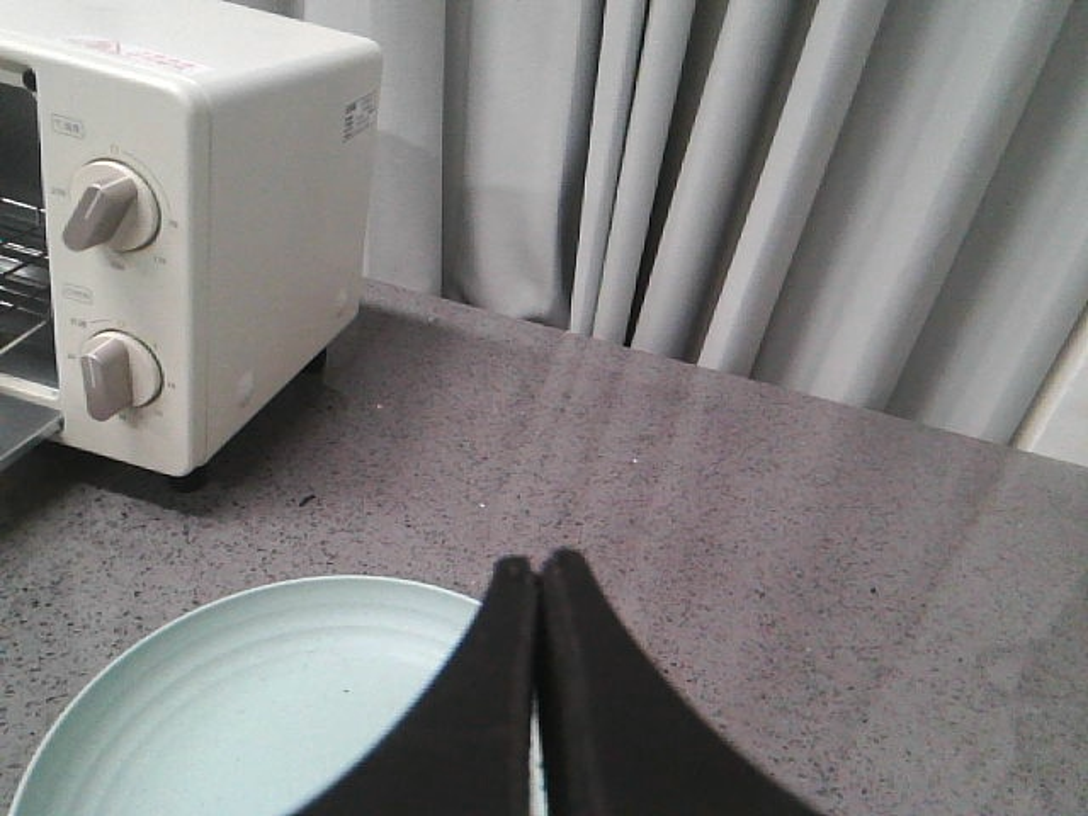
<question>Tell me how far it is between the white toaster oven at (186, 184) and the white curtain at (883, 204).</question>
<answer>About 504 mm</answer>
